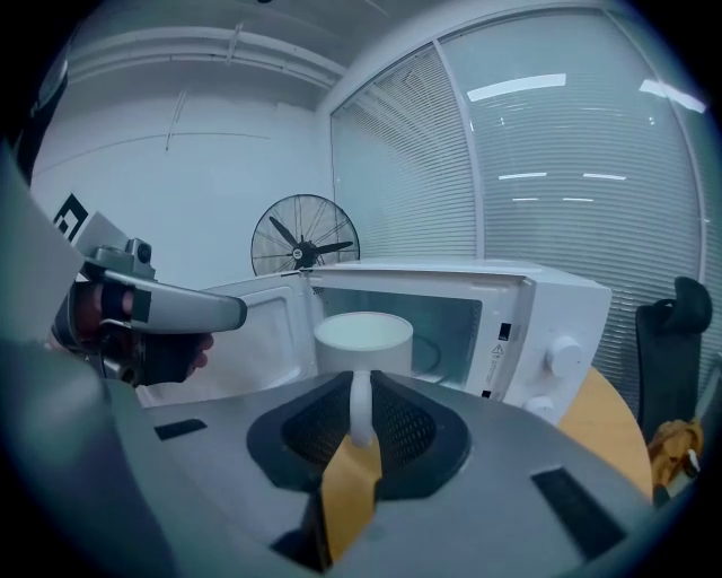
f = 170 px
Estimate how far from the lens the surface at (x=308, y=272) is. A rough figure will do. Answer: The distance between the lens and the surface at (x=308, y=272) is 31cm.
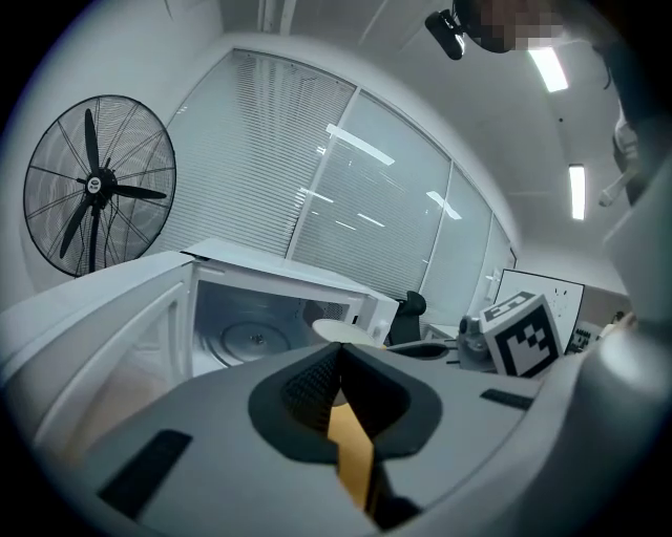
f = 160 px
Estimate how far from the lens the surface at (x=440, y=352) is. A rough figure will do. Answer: The distance between the lens and the surface at (x=440, y=352) is 16cm.
